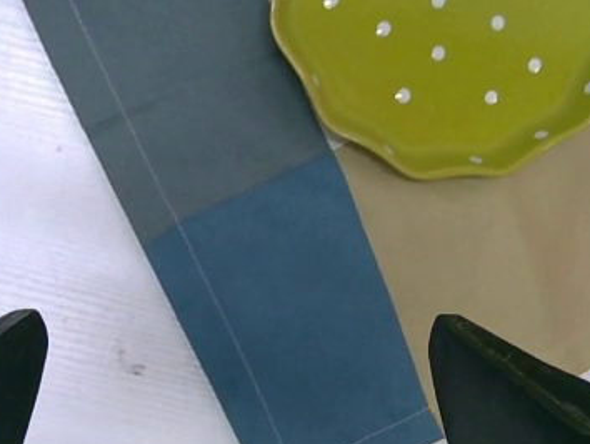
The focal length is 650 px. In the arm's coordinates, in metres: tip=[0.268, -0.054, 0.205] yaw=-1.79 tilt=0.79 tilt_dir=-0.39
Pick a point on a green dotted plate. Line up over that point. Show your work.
Green dotted plate: at (459, 7)
Spot straight below the gripper: (191, 242)
Error right in the image ≈ 0.135 m
Error up in the image ≈ 0.119 m
Image right, in the arm's axes = (cos(yaw), sin(yaw)) = (cos(-1.79), sin(-1.79)) = (-0.217, -0.976)
Image up, in the arm's axes = (-sin(yaw), cos(yaw)) = (0.976, -0.217)
Move = error right × image right + error up × image up = 0.135 × (-0.217, -0.976) + 0.119 × (0.976, -0.217) = (0.087, -0.158) m
Target = tip + move = (0.268, -0.054) + (0.087, -0.158) = (0.355, -0.212) m
Length of the move = √(0.087² + (-0.158)²) = 0.180 m
Lined up to begin with (within 0.02 m)? 0.180 ≥ 0.02, so no
